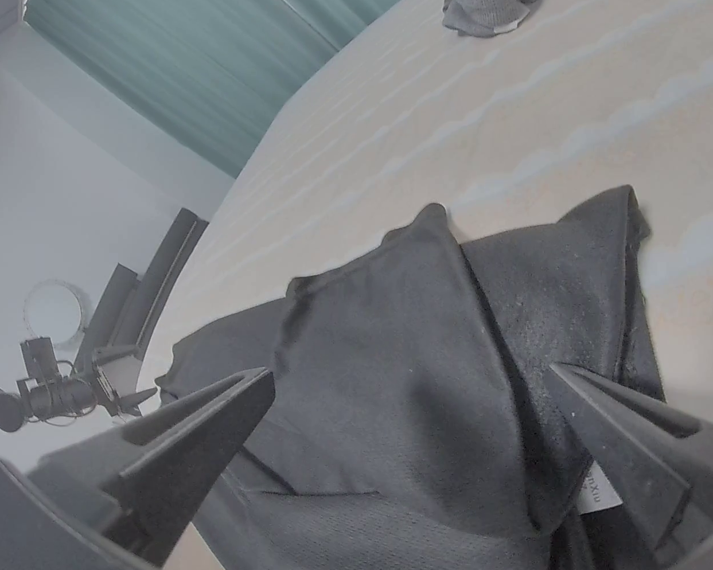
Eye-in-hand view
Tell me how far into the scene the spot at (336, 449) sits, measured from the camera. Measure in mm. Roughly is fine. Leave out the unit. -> 143
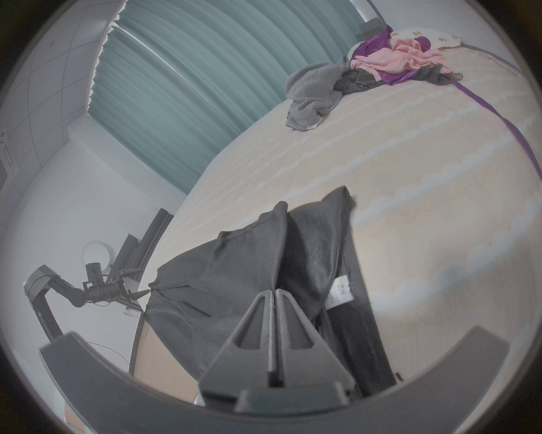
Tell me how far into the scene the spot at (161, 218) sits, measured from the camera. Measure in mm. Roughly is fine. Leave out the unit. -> 1999
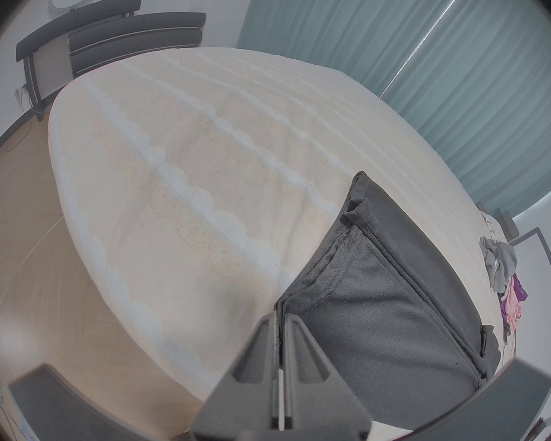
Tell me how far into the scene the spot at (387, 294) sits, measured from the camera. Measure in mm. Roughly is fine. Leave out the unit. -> 124
